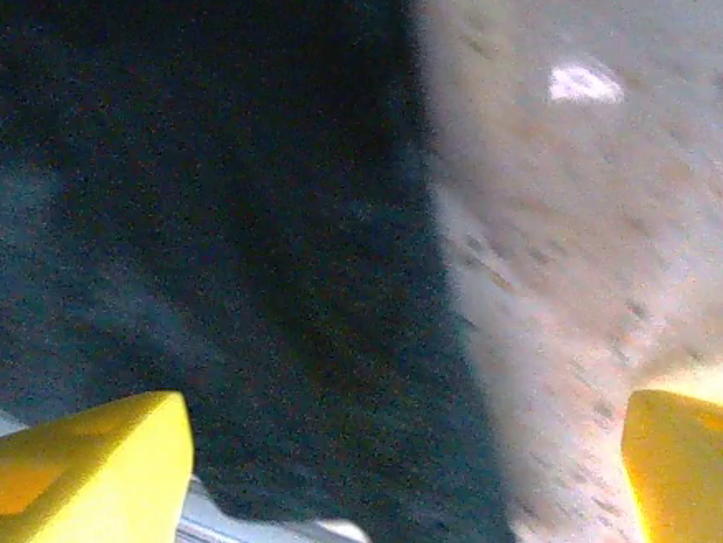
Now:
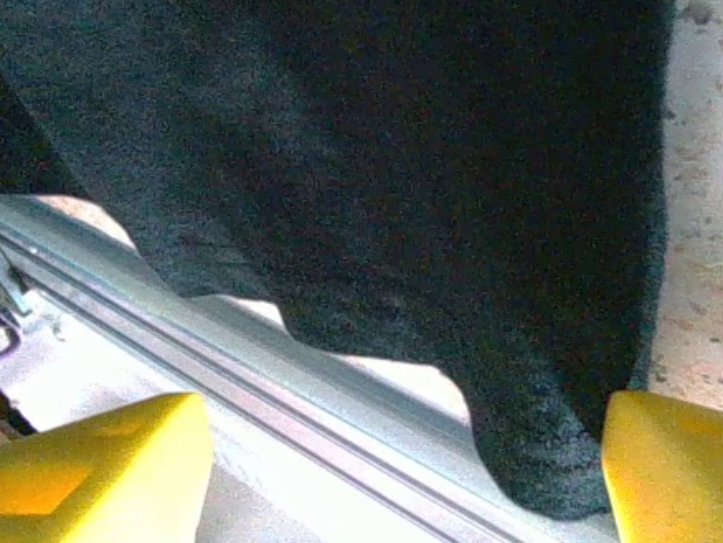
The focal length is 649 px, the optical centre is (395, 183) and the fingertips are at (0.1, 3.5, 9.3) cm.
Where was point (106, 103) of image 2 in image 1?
[1, 332]
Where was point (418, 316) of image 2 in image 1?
[321, 480]
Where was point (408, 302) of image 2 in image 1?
[309, 471]
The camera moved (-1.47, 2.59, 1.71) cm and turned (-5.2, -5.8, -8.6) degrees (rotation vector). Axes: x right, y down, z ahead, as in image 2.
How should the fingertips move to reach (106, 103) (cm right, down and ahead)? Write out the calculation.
In image 1: (1, 332)
Lens distortion: small
Without the rotation = (1, 332) rotated by (5.2, 5.8, 8.6) degrees = (78, 213)
Parallax in y = 213 − 103 = 110 px
Pixels from centre = 213 − 183 = 30 px
Depth = (focal length × move down − pixels from centre × move ahead) ÷ parallax = (649 × 2.59 − 30 × 1.71) ÷ 110 = (1680.91 − 51.3) ÷ 110 = 1629.61 ÷ 110 = 14.8 cm
Right of the camera = (x − centre x) × depth ÷ focal length = (106 − 395) × 14.8 ÷ 649 = -6.6 cm
Down from the camera = (y − centre y) × depth ÷ focal length = (103 − 183) × 14.8 ÷ 649 = -1.8 cm
Offset = (right, down, depth) − fingertips = (-6.6, -1.8, 14.8) − (0.1, 3.5, 9.3) = (-6.7, -5.3, 5.5) cm
Would the fingertips close on that exact spot? no
